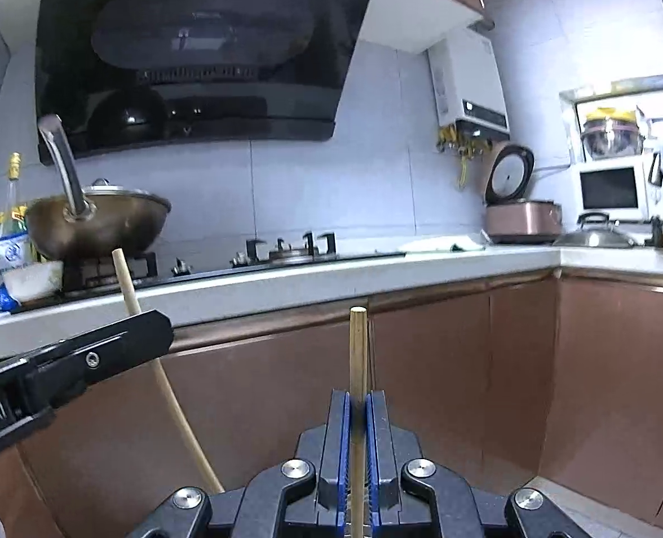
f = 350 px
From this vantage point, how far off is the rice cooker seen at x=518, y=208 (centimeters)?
Somewhere near 116.2 cm.

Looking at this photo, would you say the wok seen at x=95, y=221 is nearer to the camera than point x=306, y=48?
Yes

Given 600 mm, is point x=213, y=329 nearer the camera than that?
Yes

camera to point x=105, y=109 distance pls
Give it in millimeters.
Its depth is about 699 mm.

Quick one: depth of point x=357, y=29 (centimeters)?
82.1 cm, roughly.

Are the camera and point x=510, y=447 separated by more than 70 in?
No

